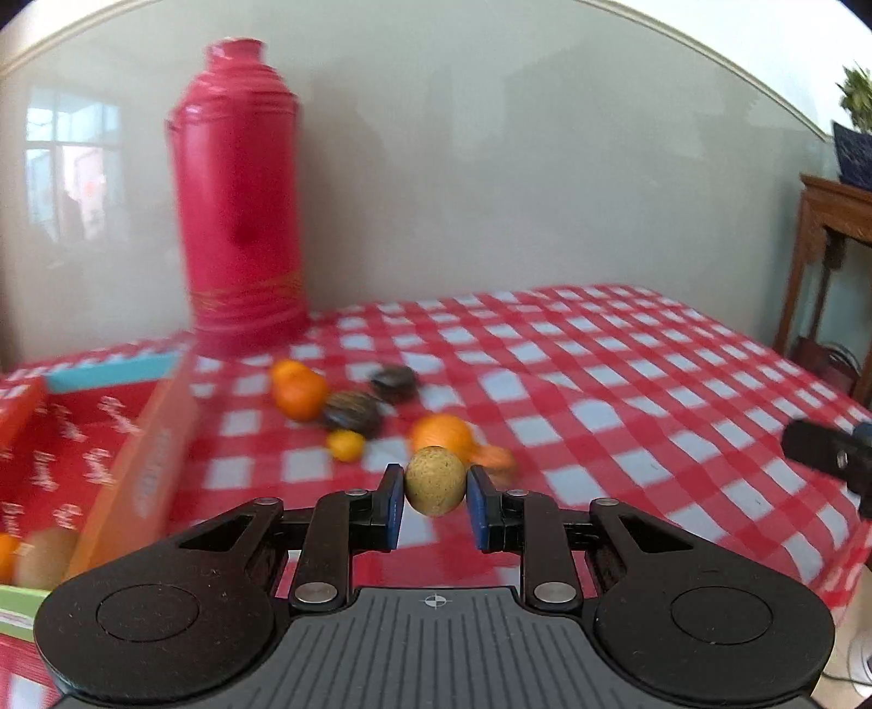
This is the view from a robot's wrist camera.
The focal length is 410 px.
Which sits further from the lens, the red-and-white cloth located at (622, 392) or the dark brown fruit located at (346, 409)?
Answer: I think the red-and-white cloth.
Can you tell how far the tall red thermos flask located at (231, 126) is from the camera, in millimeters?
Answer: 294 mm from the camera.
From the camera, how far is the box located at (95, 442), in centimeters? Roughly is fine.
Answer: Depth: 26 cm.
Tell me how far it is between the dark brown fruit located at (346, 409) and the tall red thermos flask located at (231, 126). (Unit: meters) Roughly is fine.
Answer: Straight line: 0.29 m.
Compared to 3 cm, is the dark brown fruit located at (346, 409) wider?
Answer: Yes.
